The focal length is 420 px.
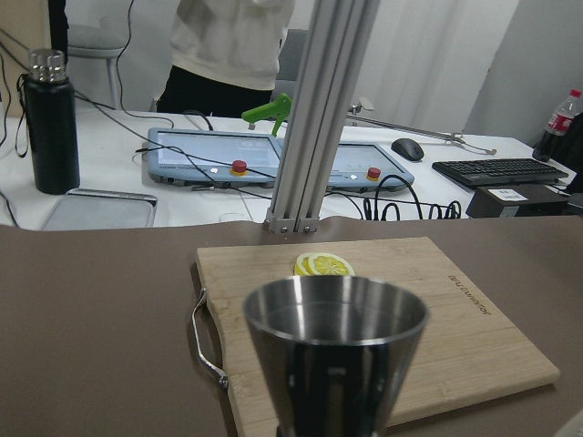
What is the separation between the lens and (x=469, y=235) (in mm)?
673

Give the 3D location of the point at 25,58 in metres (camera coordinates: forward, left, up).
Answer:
(0.887, 0.562, 0.342)

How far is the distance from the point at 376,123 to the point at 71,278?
40.26 inches

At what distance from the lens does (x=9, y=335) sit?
360 millimetres

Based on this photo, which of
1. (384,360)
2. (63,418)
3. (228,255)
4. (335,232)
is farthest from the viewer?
(335,232)

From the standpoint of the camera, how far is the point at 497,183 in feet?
3.700

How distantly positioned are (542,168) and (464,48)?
121.7cm

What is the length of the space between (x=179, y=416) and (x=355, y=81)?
0.380m

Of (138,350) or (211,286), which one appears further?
(211,286)

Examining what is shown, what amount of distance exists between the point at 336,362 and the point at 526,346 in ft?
1.264

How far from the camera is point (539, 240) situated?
70.3 centimetres

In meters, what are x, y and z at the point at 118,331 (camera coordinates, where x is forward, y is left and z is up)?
(0.386, 0.158, -0.101)

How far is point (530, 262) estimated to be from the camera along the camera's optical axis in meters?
0.636

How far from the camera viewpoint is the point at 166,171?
815 millimetres

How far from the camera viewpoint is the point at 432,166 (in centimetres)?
118.5

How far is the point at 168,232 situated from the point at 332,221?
232mm

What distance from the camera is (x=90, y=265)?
451 millimetres

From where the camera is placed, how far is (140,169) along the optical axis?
2.824 feet

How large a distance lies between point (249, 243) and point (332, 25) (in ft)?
0.877

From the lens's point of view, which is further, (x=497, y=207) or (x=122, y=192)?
(x=497, y=207)

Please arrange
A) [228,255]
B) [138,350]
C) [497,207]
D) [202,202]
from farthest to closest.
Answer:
[497,207] > [202,202] > [228,255] > [138,350]

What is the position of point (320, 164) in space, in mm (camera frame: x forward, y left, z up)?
(524, -35, 70)
